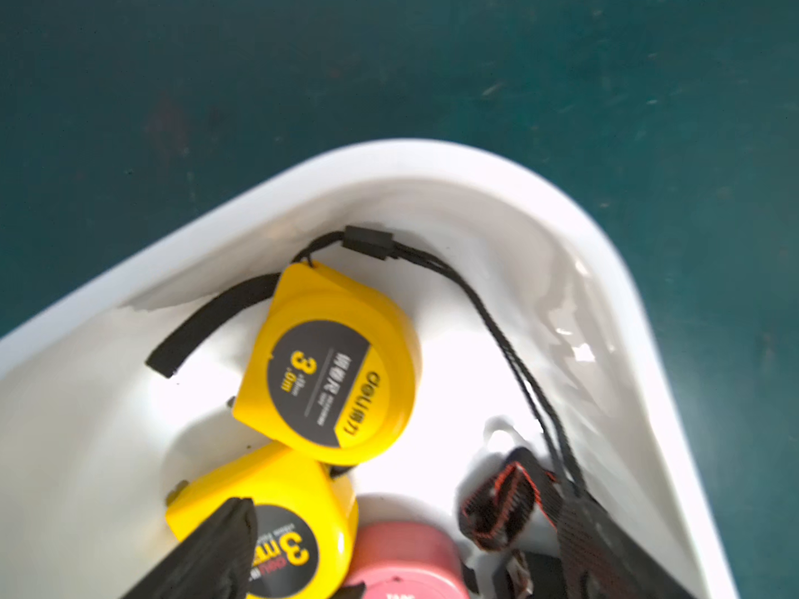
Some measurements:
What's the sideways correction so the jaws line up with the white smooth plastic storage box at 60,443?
left 4 inches

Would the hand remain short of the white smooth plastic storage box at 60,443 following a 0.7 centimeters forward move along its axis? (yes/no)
yes

